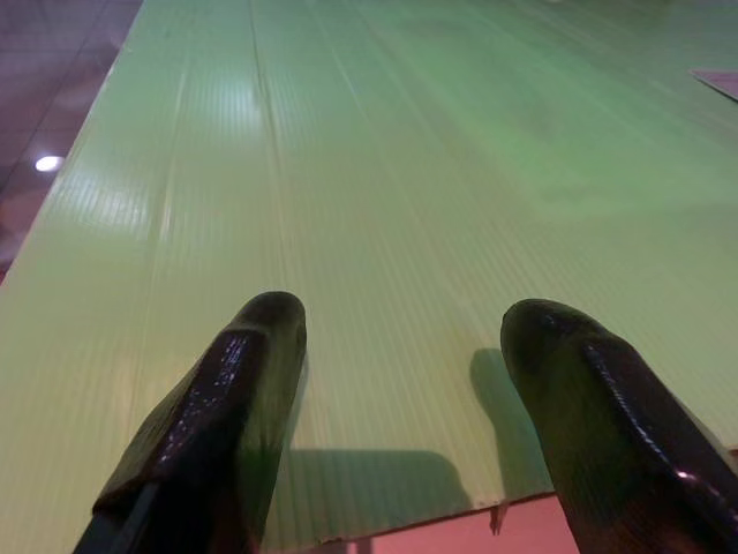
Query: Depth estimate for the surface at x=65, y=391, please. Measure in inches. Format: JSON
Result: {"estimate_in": 4.5}
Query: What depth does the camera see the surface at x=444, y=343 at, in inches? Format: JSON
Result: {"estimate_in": 5.3}
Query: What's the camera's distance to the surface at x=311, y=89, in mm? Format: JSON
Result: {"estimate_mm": 264}
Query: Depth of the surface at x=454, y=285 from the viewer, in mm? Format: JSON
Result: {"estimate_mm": 155}
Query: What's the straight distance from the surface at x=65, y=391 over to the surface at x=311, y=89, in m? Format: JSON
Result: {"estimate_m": 0.205}
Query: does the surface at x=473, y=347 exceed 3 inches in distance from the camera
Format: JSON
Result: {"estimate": true}
